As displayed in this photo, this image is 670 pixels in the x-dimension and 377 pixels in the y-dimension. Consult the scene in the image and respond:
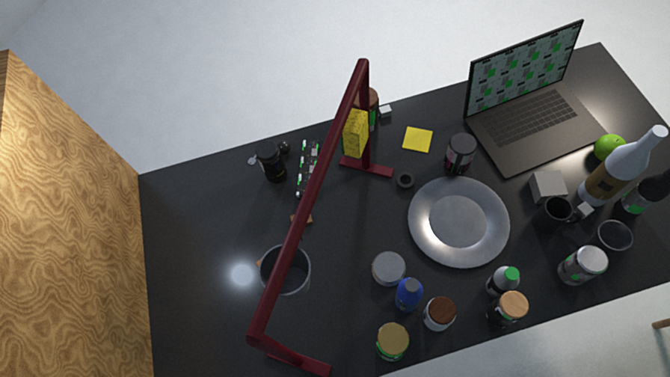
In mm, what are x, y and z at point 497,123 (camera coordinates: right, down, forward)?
(485, -193, 1254)

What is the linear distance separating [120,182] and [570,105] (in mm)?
1320

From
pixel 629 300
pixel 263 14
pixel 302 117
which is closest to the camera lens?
pixel 629 300

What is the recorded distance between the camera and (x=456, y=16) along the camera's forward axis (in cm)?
259.4

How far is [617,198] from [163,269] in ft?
4.077

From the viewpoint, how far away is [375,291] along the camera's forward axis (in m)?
1.074

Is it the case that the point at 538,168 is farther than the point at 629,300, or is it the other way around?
the point at 629,300

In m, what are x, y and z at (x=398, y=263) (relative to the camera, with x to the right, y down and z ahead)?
(0.162, 0.190, 1.066)

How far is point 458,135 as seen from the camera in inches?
44.62

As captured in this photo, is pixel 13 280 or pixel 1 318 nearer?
pixel 1 318

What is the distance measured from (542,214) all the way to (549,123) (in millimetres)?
338

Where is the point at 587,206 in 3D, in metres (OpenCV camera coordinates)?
(0.659, 0.046, 1.099)

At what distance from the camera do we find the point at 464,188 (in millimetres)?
1170

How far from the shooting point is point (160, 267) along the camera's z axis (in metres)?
1.150

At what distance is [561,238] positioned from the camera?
109.7 centimetres

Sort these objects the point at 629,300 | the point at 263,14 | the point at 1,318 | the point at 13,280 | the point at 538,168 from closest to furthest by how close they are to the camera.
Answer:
the point at 1,318 < the point at 13,280 < the point at 538,168 < the point at 629,300 < the point at 263,14

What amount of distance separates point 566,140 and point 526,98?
175mm

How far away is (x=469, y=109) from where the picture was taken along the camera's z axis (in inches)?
49.04

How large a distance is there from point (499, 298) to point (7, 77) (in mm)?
1101

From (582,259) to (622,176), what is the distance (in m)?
0.224

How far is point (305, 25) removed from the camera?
266.3 centimetres

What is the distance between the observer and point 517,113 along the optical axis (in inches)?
49.81

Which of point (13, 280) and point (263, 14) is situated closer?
point (13, 280)
